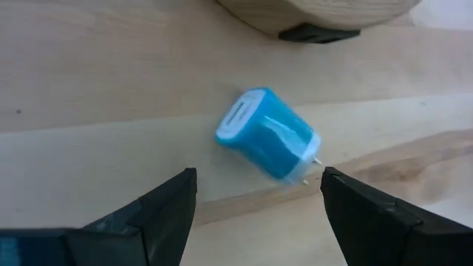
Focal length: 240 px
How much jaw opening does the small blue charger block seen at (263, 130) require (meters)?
0.027
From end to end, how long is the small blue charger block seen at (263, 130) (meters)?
0.042
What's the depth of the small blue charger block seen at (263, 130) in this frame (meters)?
0.092
